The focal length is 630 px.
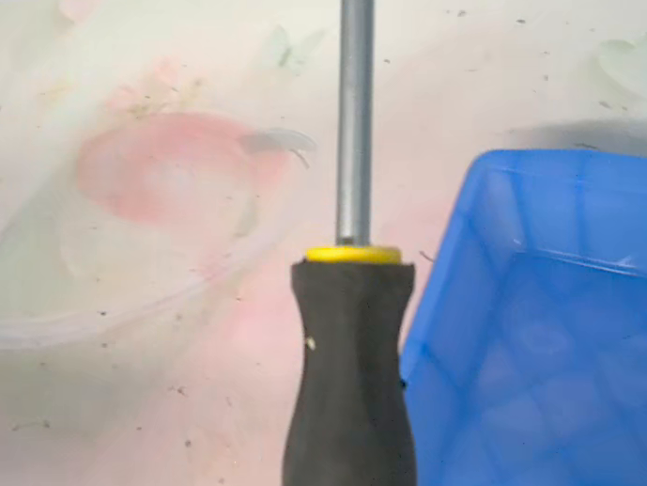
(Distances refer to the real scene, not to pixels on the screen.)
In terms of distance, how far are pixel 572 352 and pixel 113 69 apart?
14.64 inches

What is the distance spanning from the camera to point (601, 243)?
245mm

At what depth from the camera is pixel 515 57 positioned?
327 mm

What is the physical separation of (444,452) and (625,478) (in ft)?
0.21

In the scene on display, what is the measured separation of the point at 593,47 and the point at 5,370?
364mm

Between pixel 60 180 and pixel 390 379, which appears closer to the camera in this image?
pixel 390 379

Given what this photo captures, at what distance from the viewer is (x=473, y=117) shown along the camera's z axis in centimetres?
32.0

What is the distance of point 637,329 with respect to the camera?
24.2 centimetres

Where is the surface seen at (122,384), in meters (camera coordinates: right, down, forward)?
(-0.106, 0.071, 0.336)

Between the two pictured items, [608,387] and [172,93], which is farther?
[172,93]

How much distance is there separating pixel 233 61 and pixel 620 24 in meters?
0.23

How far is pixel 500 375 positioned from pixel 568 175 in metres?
0.08

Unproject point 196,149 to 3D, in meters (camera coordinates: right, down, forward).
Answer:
(-0.077, -0.053, 0.395)

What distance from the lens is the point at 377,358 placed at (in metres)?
0.09

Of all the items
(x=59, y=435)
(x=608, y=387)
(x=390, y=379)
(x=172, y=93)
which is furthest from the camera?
(x=172, y=93)

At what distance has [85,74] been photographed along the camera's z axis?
1.580 ft

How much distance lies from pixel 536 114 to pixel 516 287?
87mm

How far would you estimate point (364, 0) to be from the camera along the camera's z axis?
4.19 inches

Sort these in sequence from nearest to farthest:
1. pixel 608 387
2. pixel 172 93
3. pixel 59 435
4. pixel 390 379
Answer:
1. pixel 390 379
2. pixel 608 387
3. pixel 59 435
4. pixel 172 93

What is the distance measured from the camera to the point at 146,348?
1.114 ft

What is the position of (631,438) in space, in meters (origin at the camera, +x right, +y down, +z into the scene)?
(0.112, 0.067, 0.226)

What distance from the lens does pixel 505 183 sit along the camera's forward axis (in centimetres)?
23.9

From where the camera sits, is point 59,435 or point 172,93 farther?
point 172,93
